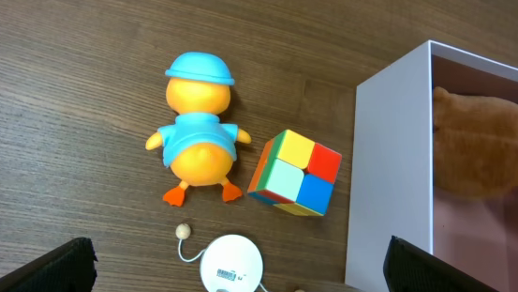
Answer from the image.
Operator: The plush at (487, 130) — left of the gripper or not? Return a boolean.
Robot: false
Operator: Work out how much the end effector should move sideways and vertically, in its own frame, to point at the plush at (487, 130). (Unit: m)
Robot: right 0.209 m; down 0.028 m
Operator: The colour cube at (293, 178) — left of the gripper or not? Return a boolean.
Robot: false
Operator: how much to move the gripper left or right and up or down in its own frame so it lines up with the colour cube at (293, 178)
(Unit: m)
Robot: right 0.039 m; down 0.047 m
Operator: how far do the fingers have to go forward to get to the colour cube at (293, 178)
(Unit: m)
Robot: ~0.117 m
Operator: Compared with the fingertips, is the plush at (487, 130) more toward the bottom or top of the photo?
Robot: top
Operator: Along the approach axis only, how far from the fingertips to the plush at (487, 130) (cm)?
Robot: ~16.4 cm
